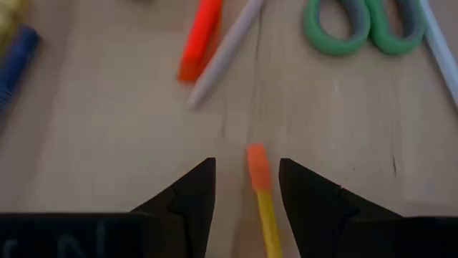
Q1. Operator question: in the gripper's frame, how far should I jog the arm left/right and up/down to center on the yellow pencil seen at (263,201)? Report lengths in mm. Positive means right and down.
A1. [7, 21]

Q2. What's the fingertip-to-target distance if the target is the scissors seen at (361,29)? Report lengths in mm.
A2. 117

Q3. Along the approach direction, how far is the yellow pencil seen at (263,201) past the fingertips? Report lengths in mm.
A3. 6

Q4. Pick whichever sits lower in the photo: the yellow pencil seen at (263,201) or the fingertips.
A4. The yellow pencil seen at (263,201).

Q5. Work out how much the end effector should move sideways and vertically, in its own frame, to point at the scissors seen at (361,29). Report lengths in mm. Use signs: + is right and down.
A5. [73, -66]

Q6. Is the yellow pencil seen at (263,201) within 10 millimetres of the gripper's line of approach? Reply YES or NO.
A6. NO.

